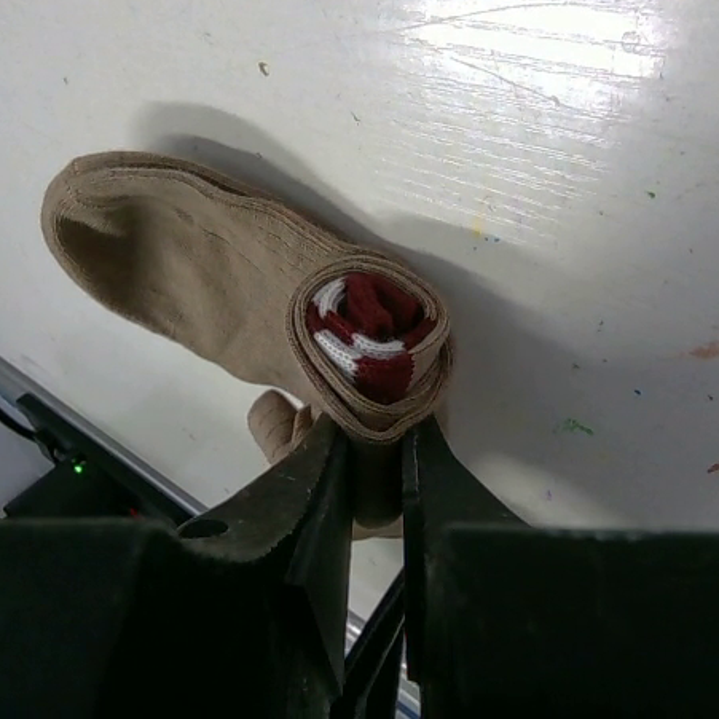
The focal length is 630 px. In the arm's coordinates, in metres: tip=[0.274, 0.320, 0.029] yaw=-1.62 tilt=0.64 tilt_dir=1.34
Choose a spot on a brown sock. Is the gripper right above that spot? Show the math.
Brown sock: at (185, 249)
Where the gripper would land: (426, 365)
Gap right in the picture ≈ -0.076 m
Gap up in the picture ≈ 0.011 m
Picture right, in the arm's axes = (cos(yaw), sin(yaw)) = (cos(-1.62), sin(-1.62)) = (-0.049, -0.999)
Picture up, in the arm's axes = (-sin(yaw), cos(yaw)) = (0.999, -0.049)
Move = gap right × picture right + gap up × picture up = -0.076 × (-0.049, -0.999) + 0.011 × (0.999, -0.049) = (0.015, 0.075) m
Target = tip + move = (0.274, 0.320) + (0.015, 0.075) = (0.289, 0.395) m
Length of the move = √(0.015² + 0.075²) = 0.076 m
Lined up (within 0.02 m)? 0.076 ≥ 0.02, so no
